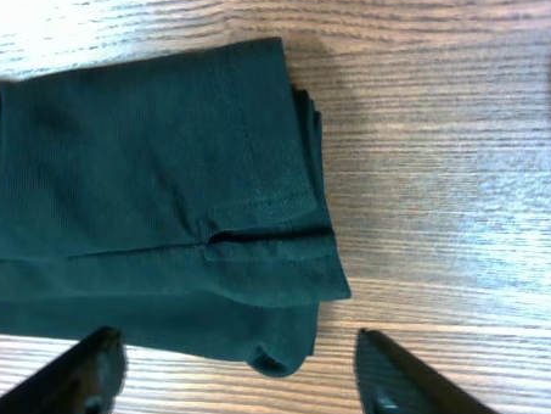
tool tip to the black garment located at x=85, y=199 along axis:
7 cm
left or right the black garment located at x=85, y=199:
Left
